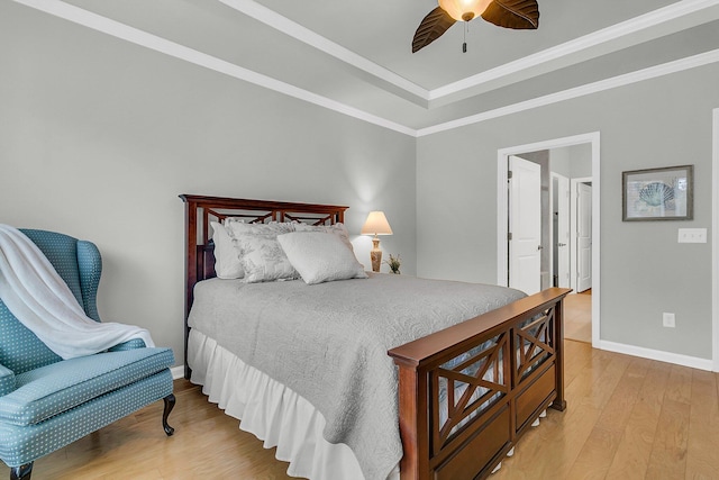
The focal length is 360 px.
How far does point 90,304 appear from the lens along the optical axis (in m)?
2.08

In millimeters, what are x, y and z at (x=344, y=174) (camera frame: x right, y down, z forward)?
(-166, -712, 3895)

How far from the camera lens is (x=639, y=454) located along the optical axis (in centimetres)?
173

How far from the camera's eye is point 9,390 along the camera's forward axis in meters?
1.38

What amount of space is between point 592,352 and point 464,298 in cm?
221

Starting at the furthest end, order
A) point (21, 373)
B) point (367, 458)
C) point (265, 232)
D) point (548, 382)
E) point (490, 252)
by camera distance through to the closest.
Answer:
point (490, 252)
point (265, 232)
point (548, 382)
point (21, 373)
point (367, 458)

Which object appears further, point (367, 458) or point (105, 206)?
point (105, 206)

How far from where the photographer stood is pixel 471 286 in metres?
2.23

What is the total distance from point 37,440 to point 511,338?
200cm

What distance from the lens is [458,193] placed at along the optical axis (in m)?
4.40

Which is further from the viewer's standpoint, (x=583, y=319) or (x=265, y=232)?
(x=583, y=319)

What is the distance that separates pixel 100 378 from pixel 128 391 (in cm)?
17

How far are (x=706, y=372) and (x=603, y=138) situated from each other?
2.07m

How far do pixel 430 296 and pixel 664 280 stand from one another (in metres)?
2.48

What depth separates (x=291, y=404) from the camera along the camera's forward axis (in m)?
1.59

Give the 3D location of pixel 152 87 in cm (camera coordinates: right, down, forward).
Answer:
(-148, -109, 255)

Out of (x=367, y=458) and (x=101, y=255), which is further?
(x=101, y=255)

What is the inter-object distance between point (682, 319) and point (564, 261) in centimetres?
327

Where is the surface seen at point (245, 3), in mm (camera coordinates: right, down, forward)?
(-749, -1549, 2342)

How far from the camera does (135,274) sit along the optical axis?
248 centimetres

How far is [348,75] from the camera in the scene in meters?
3.12

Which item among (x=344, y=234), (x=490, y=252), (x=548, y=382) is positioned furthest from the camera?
(x=490, y=252)

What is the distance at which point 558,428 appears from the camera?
1968mm
